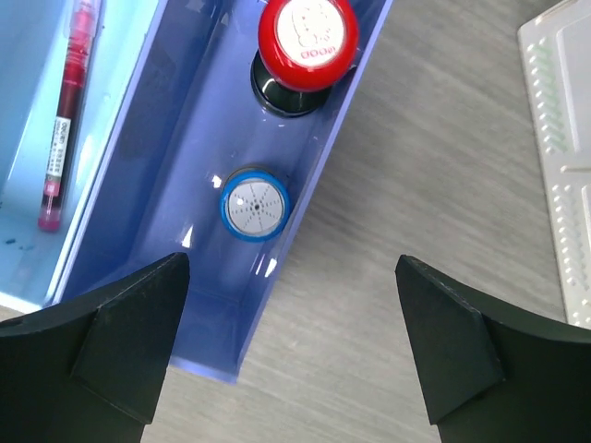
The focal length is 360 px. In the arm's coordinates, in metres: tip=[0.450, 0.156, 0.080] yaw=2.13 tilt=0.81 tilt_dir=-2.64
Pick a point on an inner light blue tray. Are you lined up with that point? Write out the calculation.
Inner light blue tray: pixel (23, 139)
Where the gripper would land if it went straight down: (284, 244)
Error right in the image: about -0.138 m
Error up in the image: about 0.057 m
Image right, in the arm's axes = (cos(yaw), sin(yaw)) = (cos(2.13), sin(2.13)) = (-0.531, 0.848)
Image up, in the arm's axes = (-sin(yaw), cos(yaw)) = (-0.848, -0.531)
Move = error right * image right + error up * image up = -0.138 * (-0.531, 0.848) + 0.057 * (-0.848, -0.531) = (0.025, -0.147) m
Target = tip + move = (0.450, 0.156) + (0.025, -0.147) = (0.475, 0.009) m
Distance to move = sqrt(0.025^2 + (-0.147)^2) = 0.149 m
Lined up (within 0.02 m)? 0.149 >= 0.02, so no
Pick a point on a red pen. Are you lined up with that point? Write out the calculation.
Red pen: pixel (65, 120)
Where the gripper would land if it went straight down: (284, 244)
Error right in the image: about -0.113 m
Error up in the image: about 0.066 m
Image right, in the arm's axes = (cos(yaw), sin(yaw)) = (cos(2.13), sin(2.13)) = (-0.531, 0.848)
Image up, in the arm's axes = (-sin(yaw), cos(yaw)) = (-0.848, -0.531)
Move = error right * image right + error up * image up = -0.113 * (-0.531, 0.848) + 0.066 * (-0.848, -0.531) = (0.004, -0.131) m
Target = tip + move = (0.450, 0.156) + (0.004, -0.131) = (0.454, 0.025) m
Distance to move = sqrt(0.004^2 + (-0.131)^2) = 0.131 m
Lined up (within 0.02 m)? 0.131 >= 0.02, so no
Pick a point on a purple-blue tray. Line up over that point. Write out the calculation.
Purple-blue tray: pixel (157, 185)
Where the gripper would land if it went straight down: (284, 244)
Error right in the image: about -0.070 m
Error up in the image: about 0.034 m
Image right, in the arm's axes = (cos(yaw), sin(yaw)) = (cos(2.13), sin(2.13)) = (-0.531, 0.848)
Image up, in the arm's axes = (-sin(yaw), cos(yaw)) = (-0.848, -0.531)
Move = error right * image right + error up * image up = -0.070 * (-0.531, 0.848) + 0.034 * (-0.848, -0.531) = (0.008, -0.077) m
Target = tip + move = (0.450, 0.156) + (0.008, -0.077) = (0.458, 0.079) m
Distance to move = sqrt(0.008^2 + (-0.077)^2) = 0.077 m
Lined up before moving (within 0.02 m)? 0.077 >= 0.02, so no
